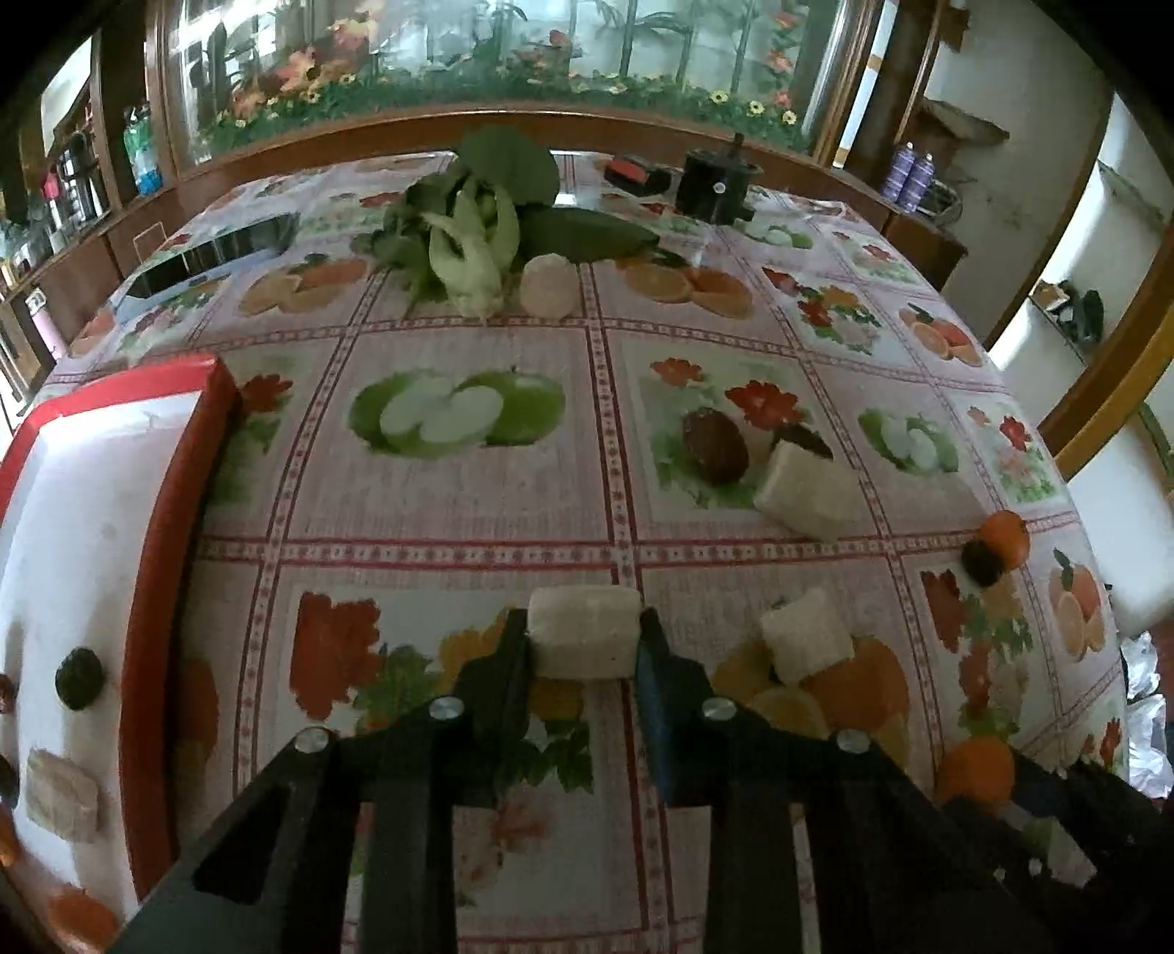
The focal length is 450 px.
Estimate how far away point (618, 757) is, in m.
0.111
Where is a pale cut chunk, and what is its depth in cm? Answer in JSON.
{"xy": [585, 630], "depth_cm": 10.9}
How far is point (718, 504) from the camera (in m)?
0.160
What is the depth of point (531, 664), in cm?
10.8
